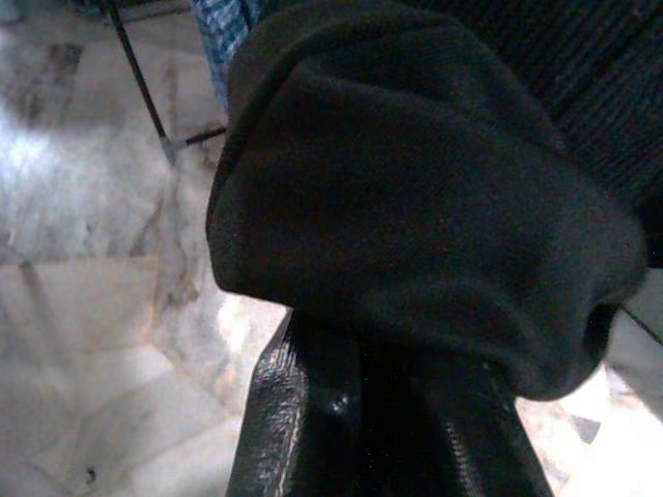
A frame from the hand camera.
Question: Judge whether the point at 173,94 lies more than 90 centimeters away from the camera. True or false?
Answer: true

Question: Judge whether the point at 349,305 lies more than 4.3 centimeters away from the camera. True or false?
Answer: true

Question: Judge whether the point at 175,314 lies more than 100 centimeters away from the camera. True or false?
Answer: false

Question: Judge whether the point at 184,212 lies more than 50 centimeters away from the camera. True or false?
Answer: true

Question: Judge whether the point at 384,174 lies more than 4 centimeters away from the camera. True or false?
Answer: true

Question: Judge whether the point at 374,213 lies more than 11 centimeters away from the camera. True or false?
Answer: false

